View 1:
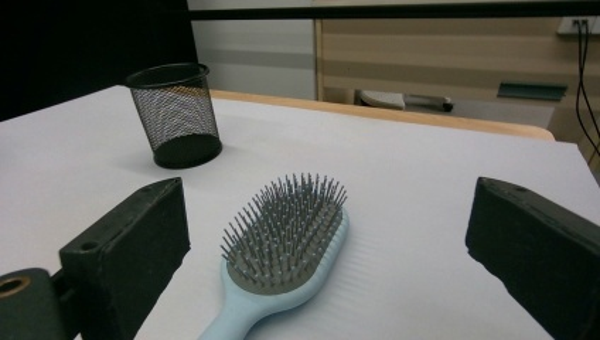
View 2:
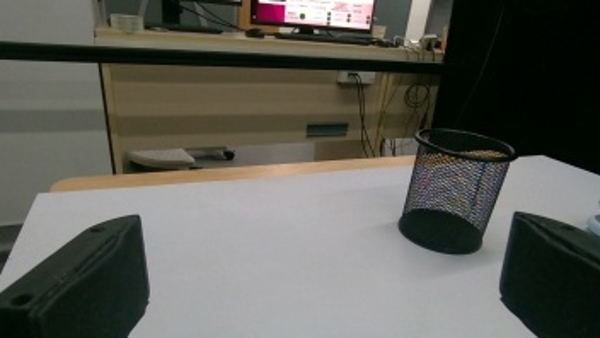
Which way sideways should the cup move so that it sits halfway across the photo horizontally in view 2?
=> left
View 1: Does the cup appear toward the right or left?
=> left
